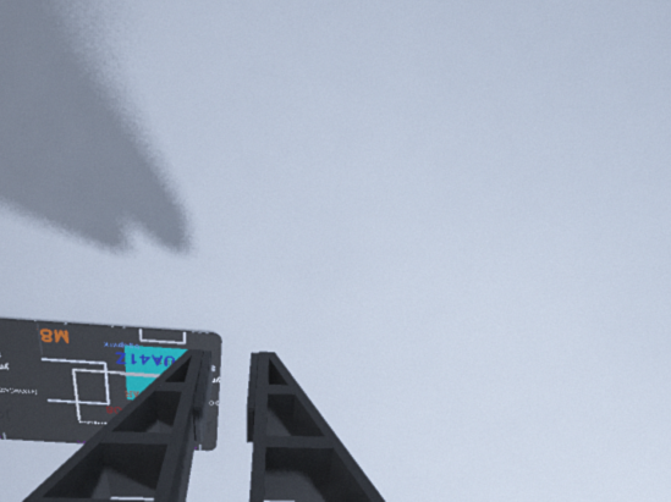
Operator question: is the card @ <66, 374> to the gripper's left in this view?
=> Yes.
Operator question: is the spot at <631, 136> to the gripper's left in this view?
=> No.
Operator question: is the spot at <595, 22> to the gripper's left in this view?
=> No.
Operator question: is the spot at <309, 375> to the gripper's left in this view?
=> No.
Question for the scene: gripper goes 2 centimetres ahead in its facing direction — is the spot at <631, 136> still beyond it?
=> Yes.
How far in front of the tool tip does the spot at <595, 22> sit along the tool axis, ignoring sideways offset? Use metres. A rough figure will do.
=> 0.03 metres.
